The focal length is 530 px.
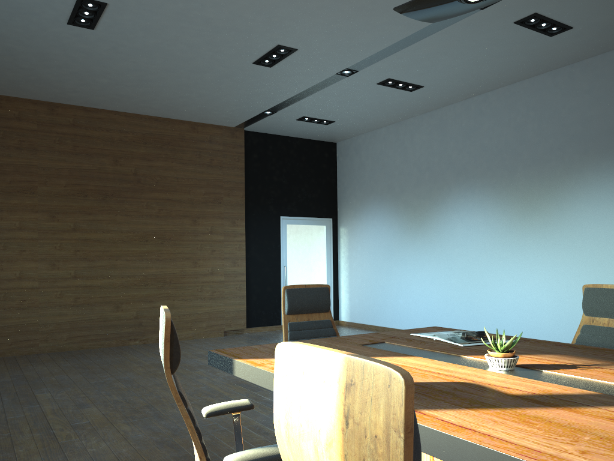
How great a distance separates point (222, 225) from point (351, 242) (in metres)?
2.61

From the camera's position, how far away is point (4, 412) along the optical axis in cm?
467

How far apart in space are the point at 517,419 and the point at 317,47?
5267mm

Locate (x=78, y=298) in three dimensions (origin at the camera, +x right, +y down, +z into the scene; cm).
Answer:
(-347, 66, 806)

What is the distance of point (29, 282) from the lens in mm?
7707

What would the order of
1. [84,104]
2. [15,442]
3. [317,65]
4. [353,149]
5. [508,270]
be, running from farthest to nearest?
[353,149] → [84,104] → [508,270] → [317,65] → [15,442]

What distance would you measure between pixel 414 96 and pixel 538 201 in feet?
7.71

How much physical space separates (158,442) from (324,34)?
14.2ft

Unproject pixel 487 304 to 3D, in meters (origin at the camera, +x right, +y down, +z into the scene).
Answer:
(2.62, 0.72, 7.71)

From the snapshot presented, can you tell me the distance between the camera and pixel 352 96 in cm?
781

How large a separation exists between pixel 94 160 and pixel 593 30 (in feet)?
22.7

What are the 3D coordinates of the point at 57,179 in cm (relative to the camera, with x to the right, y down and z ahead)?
(-373, -112, 793)

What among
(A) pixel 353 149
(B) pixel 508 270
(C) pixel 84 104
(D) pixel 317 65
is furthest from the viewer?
(A) pixel 353 149

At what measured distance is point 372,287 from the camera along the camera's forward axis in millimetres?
9898

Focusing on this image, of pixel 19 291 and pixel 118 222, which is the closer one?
pixel 19 291

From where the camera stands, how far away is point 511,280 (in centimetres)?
738

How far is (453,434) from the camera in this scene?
1476mm

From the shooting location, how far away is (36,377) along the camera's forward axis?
6.11 meters

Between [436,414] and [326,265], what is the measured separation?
354 inches

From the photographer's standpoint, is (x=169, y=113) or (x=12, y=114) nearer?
(x=12, y=114)

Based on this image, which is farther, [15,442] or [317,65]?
[317,65]

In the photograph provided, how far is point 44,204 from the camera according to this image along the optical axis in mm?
7832

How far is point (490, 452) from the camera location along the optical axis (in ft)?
4.48
